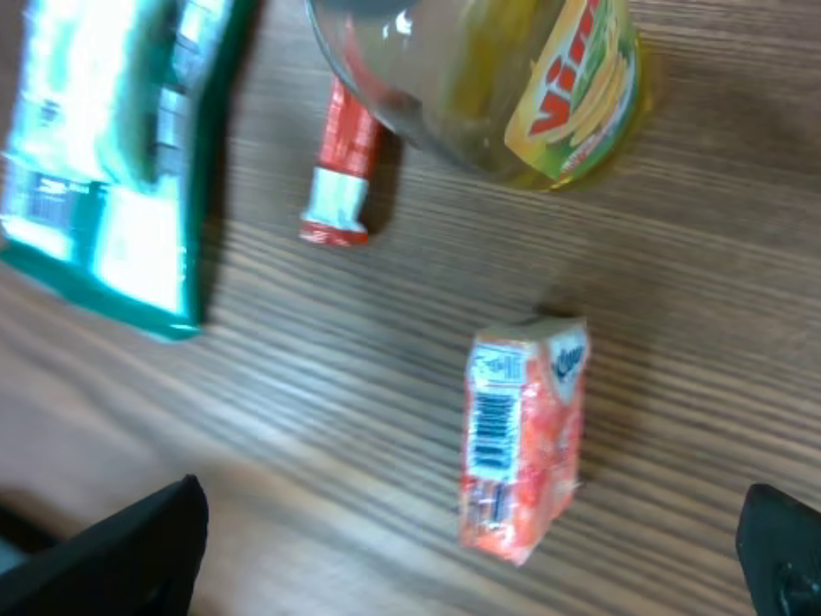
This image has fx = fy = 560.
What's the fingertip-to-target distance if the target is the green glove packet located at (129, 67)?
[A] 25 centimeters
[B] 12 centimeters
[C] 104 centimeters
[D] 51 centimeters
A

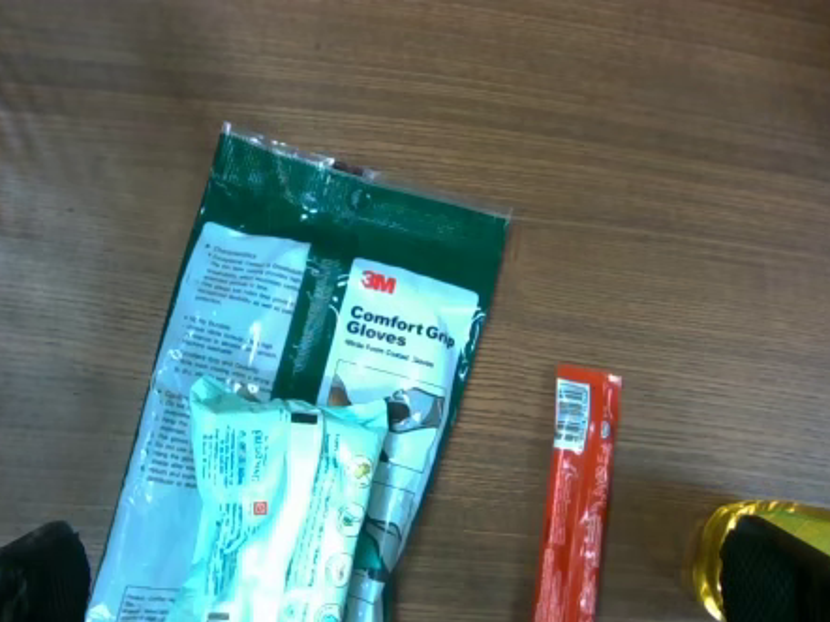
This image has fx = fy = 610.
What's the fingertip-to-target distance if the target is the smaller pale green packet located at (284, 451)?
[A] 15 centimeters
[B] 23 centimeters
A

